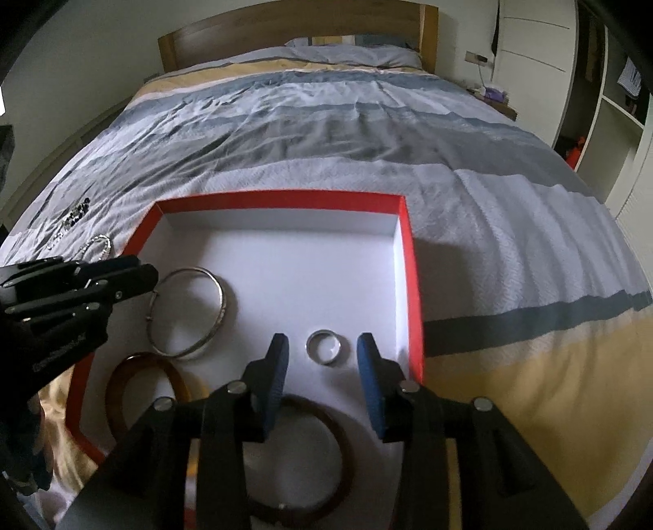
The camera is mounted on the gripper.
> Estimate how far from the lens the surface at <479, 277> is.
6.2 in
> Looking at this photo, what's the depth of the surface at <345, 235>?
7.2 in
> Now find how far the surface at <345, 235> is from the surface at <388, 66>.
50.0 in
> Say how far the surface at <128, 268> is from the surface at <258, 81>.
35.2 in
> The surface at <258, 81> is it farther from camera than the surface at <128, 268>? (yes/no)
yes
